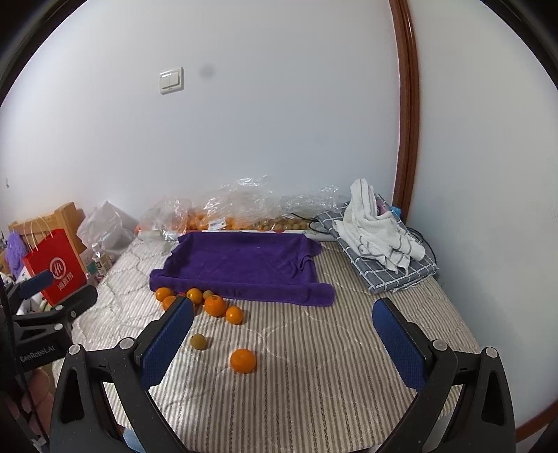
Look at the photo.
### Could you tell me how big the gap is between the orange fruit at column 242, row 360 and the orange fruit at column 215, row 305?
~9.8 cm

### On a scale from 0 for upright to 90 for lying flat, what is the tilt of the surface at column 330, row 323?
~90°

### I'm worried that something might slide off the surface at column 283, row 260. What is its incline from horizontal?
~4°

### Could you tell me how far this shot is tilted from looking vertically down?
~63°

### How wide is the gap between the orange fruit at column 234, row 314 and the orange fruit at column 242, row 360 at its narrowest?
~7.1 cm

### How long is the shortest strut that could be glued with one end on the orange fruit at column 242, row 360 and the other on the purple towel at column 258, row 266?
~12.8 cm

